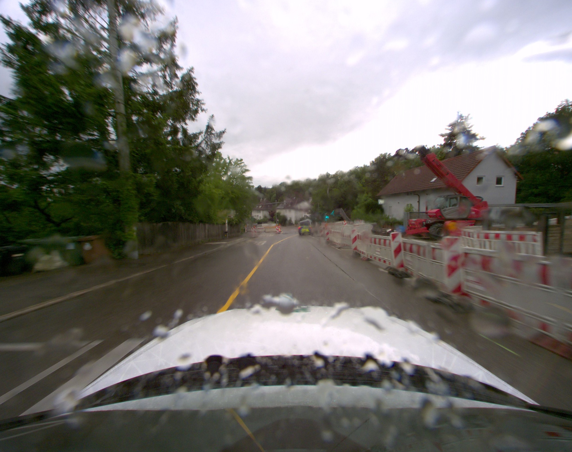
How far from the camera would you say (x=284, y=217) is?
2980 inches

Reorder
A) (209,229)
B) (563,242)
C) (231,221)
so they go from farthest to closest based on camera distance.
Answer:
(231,221) → (209,229) → (563,242)

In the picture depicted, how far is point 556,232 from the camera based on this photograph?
12.0m

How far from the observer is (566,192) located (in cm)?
3322

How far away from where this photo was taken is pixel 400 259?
619 cm

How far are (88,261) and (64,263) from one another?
72 cm

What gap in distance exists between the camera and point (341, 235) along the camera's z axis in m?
13.4

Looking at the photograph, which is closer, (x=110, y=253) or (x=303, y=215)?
(x=110, y=253)

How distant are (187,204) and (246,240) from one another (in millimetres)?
10046

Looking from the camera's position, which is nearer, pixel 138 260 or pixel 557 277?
pixel 557 277

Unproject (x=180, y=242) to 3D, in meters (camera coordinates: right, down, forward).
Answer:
(-7.30, 1.16, 14.23)

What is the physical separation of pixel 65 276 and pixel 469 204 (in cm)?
2235

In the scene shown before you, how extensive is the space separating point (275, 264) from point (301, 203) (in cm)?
7096

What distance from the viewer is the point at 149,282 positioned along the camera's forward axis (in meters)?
6.15

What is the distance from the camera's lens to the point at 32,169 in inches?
324

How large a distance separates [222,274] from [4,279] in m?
6.41

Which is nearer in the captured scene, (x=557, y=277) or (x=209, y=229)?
(x=557, y=277)

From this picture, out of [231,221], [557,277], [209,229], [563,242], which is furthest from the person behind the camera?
[231,221]

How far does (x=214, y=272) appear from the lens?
7215 mm

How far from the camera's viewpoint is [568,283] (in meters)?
2.51

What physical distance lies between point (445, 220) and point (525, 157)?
129ft

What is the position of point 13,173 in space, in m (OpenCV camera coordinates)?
(-9.95, -1.82, 7.70)

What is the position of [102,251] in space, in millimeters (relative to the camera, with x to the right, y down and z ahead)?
(-7289, 1012, 8317)
